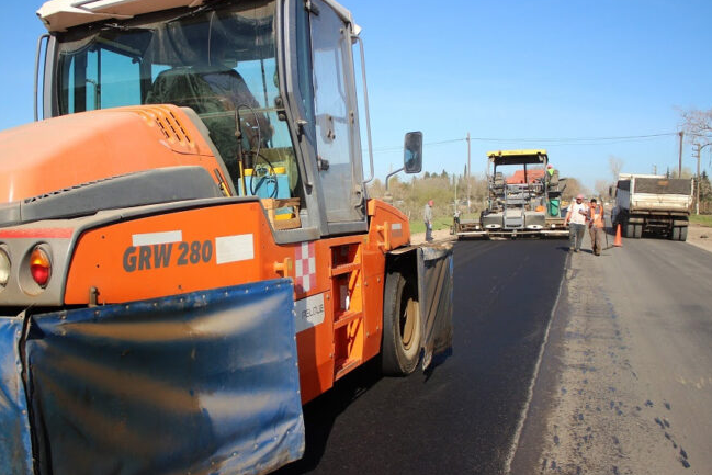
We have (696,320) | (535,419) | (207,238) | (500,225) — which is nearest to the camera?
(207,238)

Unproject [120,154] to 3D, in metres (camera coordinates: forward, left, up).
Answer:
(2.97, 1.17, 0.41)

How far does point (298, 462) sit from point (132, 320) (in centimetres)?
181

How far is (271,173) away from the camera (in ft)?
12.5

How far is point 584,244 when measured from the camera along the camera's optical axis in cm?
2228

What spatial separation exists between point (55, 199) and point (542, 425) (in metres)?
3.51

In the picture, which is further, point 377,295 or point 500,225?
point 500,225

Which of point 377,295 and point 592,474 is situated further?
point 377,295

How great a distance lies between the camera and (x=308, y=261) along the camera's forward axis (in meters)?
3.65

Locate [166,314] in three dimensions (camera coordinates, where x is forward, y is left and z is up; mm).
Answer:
(2465, 776, -314)

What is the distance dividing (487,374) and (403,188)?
181ft

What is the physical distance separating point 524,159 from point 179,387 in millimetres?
24104

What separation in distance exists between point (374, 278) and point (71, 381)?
9.53 ft

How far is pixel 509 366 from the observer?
5801 millimetres

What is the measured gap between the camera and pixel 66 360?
2143 millimetres

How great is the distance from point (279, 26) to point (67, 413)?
249cm

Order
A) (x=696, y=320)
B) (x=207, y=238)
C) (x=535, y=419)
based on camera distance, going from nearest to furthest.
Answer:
(x=207, y=238)
(x=535, y=419)
(x=696, y=320)

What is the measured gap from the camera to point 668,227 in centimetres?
2525

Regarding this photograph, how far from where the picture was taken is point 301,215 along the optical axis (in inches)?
151

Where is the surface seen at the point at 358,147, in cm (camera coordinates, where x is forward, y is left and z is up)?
(481, -2, 71)

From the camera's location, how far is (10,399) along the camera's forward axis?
2058mm

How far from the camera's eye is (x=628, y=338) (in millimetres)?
7083

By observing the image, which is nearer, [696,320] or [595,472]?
[595,472]
